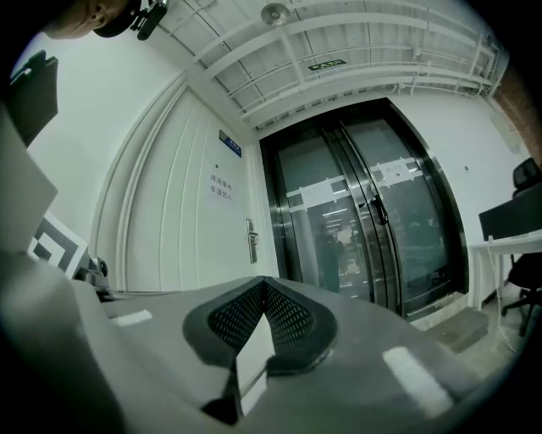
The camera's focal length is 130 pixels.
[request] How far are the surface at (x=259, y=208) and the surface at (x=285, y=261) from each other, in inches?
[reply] 22.1 inches
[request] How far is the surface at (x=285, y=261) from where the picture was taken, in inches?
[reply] 45.7 inches
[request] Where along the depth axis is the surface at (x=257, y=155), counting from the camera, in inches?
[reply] 54.1 inches
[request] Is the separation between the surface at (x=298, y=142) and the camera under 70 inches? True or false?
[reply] True
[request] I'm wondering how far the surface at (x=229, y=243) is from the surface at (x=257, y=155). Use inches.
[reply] 41.8 inches
